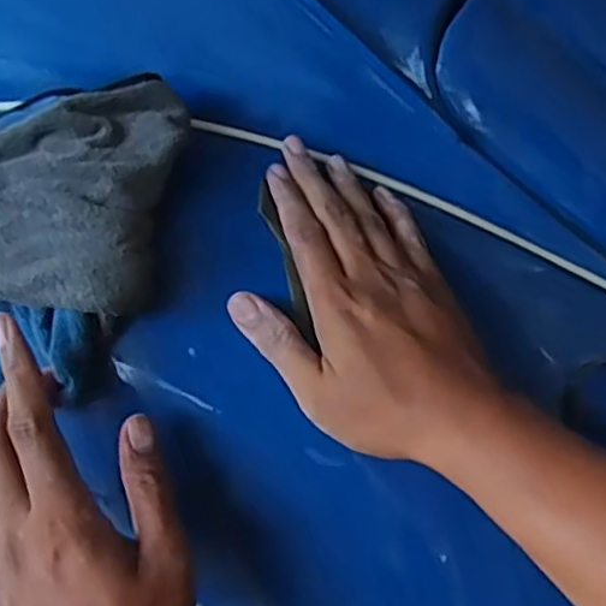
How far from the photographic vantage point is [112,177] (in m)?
0.437

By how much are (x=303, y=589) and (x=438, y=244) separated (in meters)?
0.242

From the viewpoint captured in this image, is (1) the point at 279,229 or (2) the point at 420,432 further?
(1) the point at 279,229

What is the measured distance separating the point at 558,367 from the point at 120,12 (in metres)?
0.366

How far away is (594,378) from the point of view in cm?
50.7

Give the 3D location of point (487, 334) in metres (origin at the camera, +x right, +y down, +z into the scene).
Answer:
(0.120, 0.021, 0.497)

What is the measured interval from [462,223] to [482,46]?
0.383 feet

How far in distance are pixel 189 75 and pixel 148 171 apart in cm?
9.4

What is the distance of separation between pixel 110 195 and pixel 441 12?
0.807 feet

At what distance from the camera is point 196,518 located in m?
0.468

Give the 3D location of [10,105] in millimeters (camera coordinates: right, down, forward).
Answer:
(-198, -133, 518)

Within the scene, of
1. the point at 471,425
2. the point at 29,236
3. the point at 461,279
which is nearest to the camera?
the point at 471,425

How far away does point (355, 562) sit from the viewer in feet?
1.523

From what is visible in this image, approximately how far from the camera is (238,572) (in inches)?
19.00

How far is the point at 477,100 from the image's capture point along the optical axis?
20.74 inches

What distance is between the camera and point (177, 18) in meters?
0.491

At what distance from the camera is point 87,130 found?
456mm

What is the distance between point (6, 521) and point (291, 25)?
1.116 feet

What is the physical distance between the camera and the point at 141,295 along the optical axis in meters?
0.429

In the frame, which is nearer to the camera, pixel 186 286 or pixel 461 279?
pixel 186 286

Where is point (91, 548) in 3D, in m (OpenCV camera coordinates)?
(-0.104, 0.121, 0.362)

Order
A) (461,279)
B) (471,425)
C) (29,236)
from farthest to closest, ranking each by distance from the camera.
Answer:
(461,279)
(29,236)
(471,425)

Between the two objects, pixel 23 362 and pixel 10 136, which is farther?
pixel 10 136
